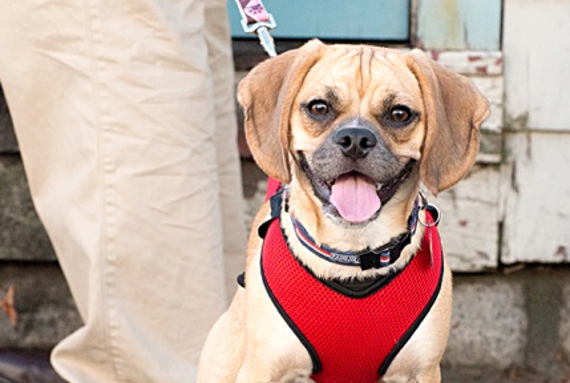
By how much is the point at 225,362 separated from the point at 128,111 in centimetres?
86

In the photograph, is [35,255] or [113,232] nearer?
[113,232]

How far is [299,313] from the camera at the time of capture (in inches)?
100

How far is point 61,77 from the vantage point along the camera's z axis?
134 inches

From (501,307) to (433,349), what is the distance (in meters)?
2.16

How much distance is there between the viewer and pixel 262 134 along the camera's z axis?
103 inches

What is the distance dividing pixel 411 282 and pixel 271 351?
0.32m

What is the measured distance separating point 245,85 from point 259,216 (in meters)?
0.40

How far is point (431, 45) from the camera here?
4534mm

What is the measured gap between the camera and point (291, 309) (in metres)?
2.56

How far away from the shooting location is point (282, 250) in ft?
8.60

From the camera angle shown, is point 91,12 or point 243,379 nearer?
point 243,379

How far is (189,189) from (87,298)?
0.42 m

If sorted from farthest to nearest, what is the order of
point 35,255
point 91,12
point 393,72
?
1. point 35,255
2. point 91,12
3. point 393,72

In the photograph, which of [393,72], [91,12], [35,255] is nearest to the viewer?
[393,72]

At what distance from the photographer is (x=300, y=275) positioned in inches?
101

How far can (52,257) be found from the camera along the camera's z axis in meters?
4.56

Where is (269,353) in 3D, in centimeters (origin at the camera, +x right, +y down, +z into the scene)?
(-3, 33, 258)

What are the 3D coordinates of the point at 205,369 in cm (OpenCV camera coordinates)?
(-18, 40, 285)

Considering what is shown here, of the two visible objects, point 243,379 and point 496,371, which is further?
point 496,371

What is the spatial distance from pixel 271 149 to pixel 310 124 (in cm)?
9

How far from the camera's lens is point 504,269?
4.66 m

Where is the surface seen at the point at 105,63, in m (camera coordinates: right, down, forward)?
(-0.47, -0.34, 3.36)
